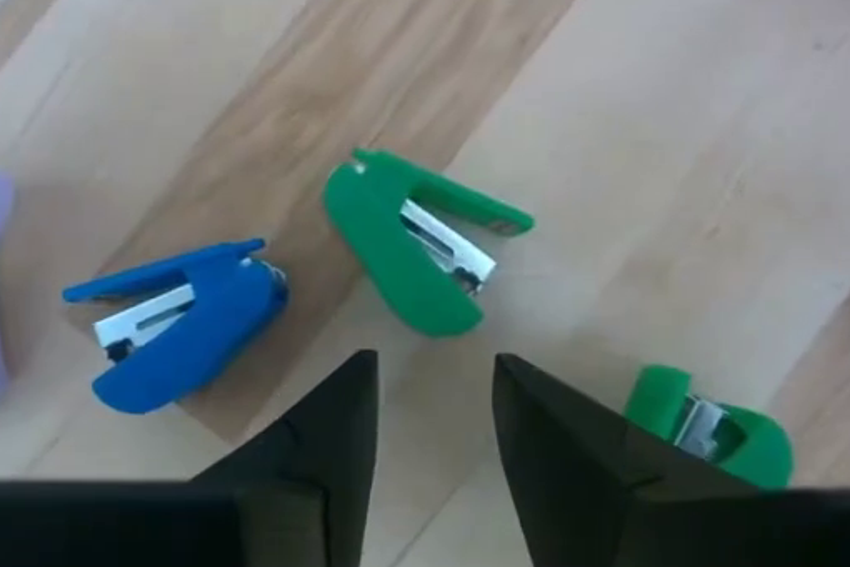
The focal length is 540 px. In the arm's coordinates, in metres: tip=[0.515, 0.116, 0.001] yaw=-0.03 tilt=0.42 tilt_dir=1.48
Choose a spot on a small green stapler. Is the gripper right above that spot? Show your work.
Small green stapler: pixel (427, 267)
Where the gripper would land: (433, 369)
Error right in the image ≈ -0.003 m
Error up in the image ≈ 0.021 m
Image right, in the arm's axes = (cos(yaw), sin(yaw)) = (cos(-0.03), sin(-0.03)) = (1.000, -0.030)
Image up, in the arm's axes = (-sin(yaw), cos(yaw)) = (0.030, 1.000)
Move = error right × image right + error up × image up = -0.003 × (1.000, -0.030) + 0.021 × (0.030, 1.000) = (-0.002, 0.021) m
Target = tip + move = (0.515, 0.116) + (-0.002, 0.021) = (0.513, 0.137) m
Length of the move = √((-0.002)² + 0.021²) = 0.021 m
Lined up (within 0.02 m)? 0.021 ≥ 0.02, so no
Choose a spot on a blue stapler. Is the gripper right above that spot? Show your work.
Blue stapler: pixel (172, 339)
Where the gripper would land: (433, 369)
Error right in the image ≈ -0.049 m
Error up in the image ≈ 0.008 m
Image right, in the arm's axes = (cos(yaw), sin(yaw)) = (cos(-0.03), sin(-0.03)) = (1.000, -0.030)
Image up, in the arm's axes = (-sin(yaw), cos(yaw)) = (0.030, 1.000)
Move = error right × image right + error up × image up = -0.049 × (1.000, -0.030) + 0.008 × (0.030, 1.000) = (-0.049, 0.009) m
Target = tip + move = (0.515, 0.116) + (-0.049, 0.009) = (0.466, 0.125) m
Length of the move = √((-0.049)² + 0.009²) = 0.050 m
Lined up (within 0.02 m)? 0.050 ≥ 0.02, so no
